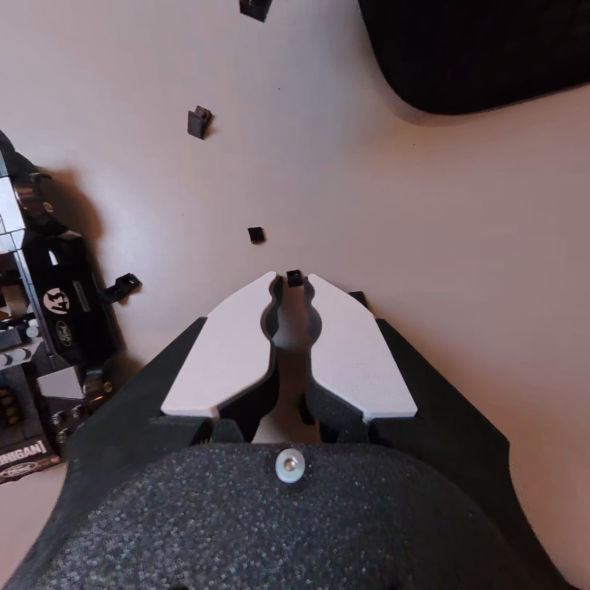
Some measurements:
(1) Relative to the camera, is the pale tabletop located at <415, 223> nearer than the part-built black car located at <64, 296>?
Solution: no
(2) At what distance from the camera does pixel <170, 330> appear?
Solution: 14 cm or so.
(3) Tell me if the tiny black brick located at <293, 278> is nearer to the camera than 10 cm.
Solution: no
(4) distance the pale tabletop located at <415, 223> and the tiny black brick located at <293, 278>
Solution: About 8 cm apart.
